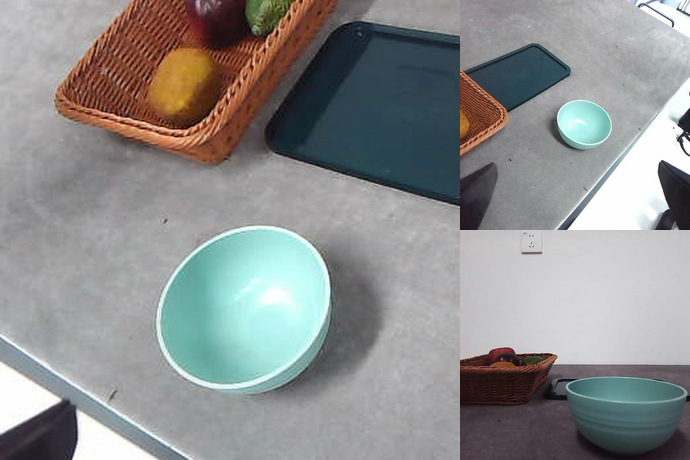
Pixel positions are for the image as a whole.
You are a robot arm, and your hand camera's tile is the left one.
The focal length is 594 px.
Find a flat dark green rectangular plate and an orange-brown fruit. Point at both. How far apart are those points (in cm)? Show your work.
Flat dark green rectangular plate: pixel (451, 118), depth ≈ 48.3 cm
Orange-brown fruit: pixel (182, 85), depth ≈ 52.1 cm
Difference in the image plane ≈ 22.7 cm
Depth difference = 52.1 − 48.3 = 3.8 cm
Straight-line distance = √(difference in the image plane² + depth difference²) = √(22.7² + 3.8²) = 23.0 cm
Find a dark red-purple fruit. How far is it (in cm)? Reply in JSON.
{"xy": [216, 3], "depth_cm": 56.2}
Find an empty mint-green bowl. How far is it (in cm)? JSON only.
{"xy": [243, 308], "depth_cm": 44.1}
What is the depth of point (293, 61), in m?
0.564
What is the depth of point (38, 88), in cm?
67.9
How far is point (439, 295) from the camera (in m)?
0.412
